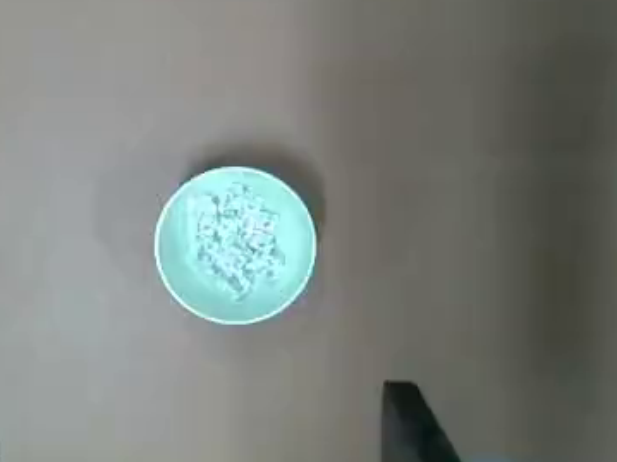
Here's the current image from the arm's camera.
Query: Select the object that is smaller in real life: the small pale green bowl at pixel (165, 272) or the ice cubes.
1. the small pale green bowl
2. the ice cubes
Result: 2
Query: Toward which side of the image, left or right, must the small pale green bowl at pixel (165, 272) move to be horizontally centred?
1. right
2. left
Result: 1
Query: Imagine sliding the ice cubes at pixel (241, 241) to where the small pale green bowl at pixel (165, 272) is: how far left/right, up/down and forward/back does it go, by the camera's axes?
1. 6.5 cm right, 2.4 cm up, 2.7 cm back
2. 6.5 cm left, 2.4 cm up, 2.7 cm back
3. 6.5 cm right, 2.4 cm down, 2.7 cm back
4. 6.5 cm left, 2.4 cm down, 2.7 cm back
Result: 4
